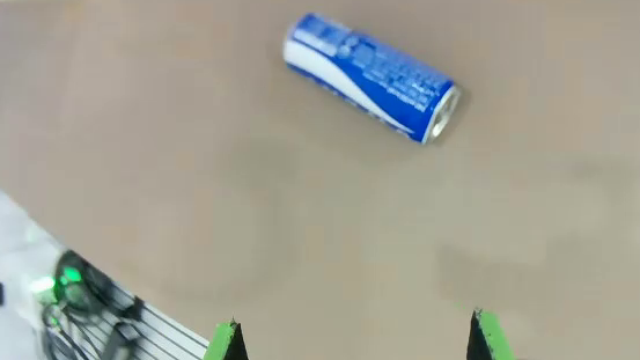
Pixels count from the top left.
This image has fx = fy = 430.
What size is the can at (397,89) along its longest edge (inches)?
5.5 in, roughly.
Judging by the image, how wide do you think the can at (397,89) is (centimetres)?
5.1 cm
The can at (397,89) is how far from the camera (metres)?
0.286 m from the camera.
